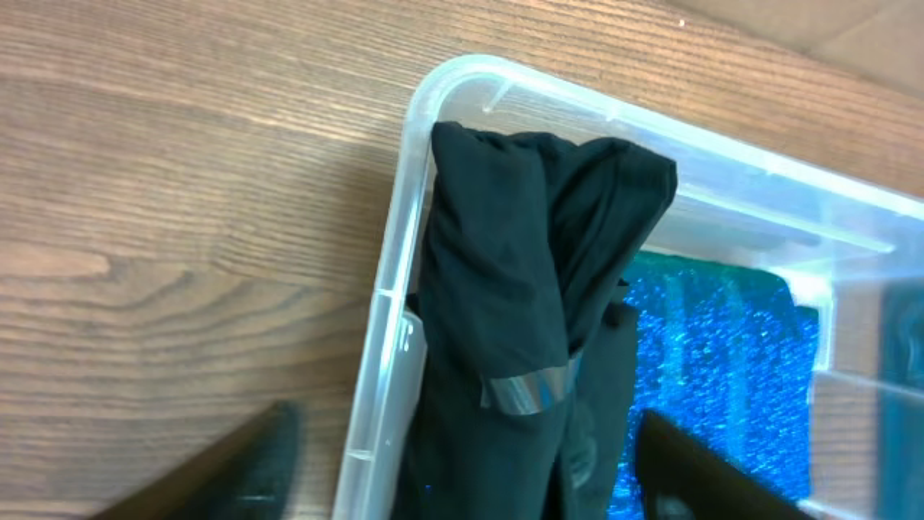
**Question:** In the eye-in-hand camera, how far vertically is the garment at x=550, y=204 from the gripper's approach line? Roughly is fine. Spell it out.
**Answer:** Up: fifteen millimetres.

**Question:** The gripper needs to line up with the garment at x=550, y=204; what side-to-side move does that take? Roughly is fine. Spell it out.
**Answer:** Right: thirty-three millimetres.

